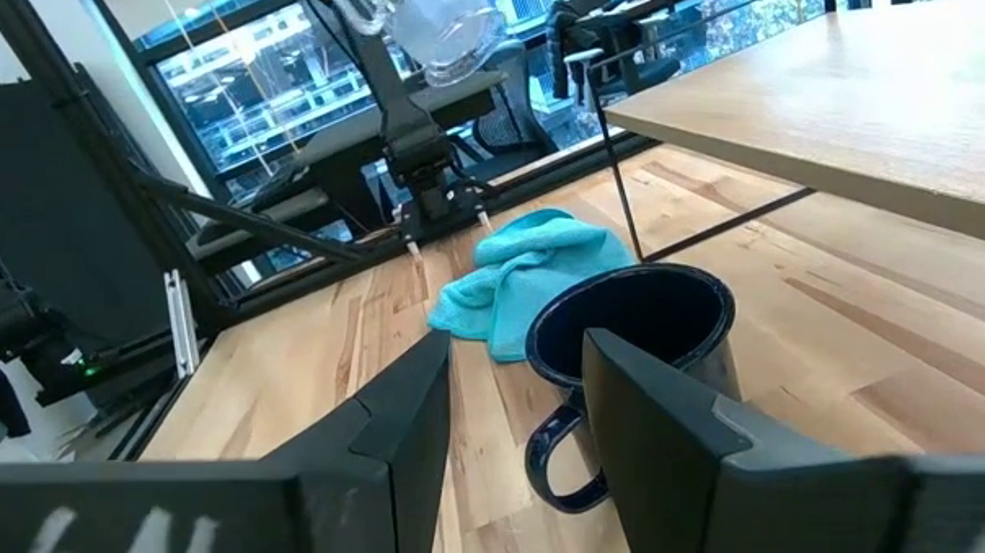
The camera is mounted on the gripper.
* **end-effector offset to the handle seen at (587, 496):** Right 2 in; down 6 in; forward 4 in.
* **jaw tips to the teal cloth seen at (548, 250) forward along the approach axis:** 16 in.
* **the black mug seen at (661, 302) horizontal offset from tool tip:** Right 4 in.
* **gripper advance to level with the black mug seen at (661, 302):** 7 in.
* **the teal cloth seen at (548, 250) lateral side relative to the gripper:** Right.
